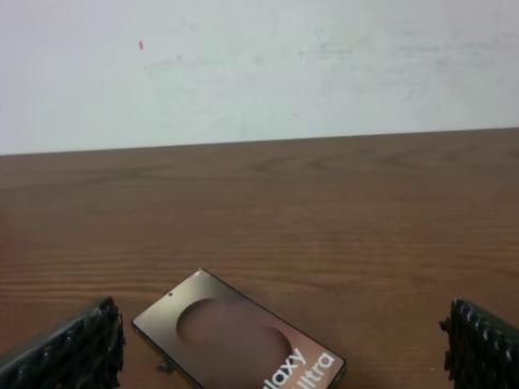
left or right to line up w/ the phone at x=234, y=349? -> Left.
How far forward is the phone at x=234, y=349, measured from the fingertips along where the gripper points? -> 4.6 in.
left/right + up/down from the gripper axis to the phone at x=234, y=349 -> 1.8 in left, 5.9 in down.
